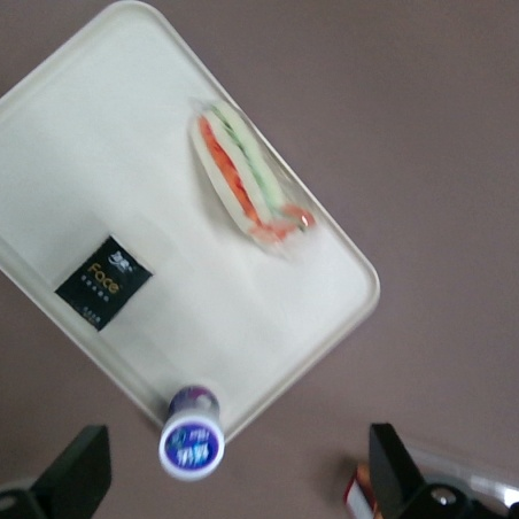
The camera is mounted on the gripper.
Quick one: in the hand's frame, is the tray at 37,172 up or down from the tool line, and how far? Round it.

The gripper's vertical error to the tray at 37,172, expressed in its own frame, is 12 centimetres up.

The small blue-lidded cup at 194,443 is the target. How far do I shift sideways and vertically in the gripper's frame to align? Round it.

It's 6 centimetres to the left and 11 centimetres down in the gripper's frame.

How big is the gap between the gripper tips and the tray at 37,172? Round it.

Something like 36 centimetres.

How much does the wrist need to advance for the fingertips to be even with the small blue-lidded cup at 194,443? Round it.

The small blue-lidded cup at 194,443 is 20 centimetres ahead.

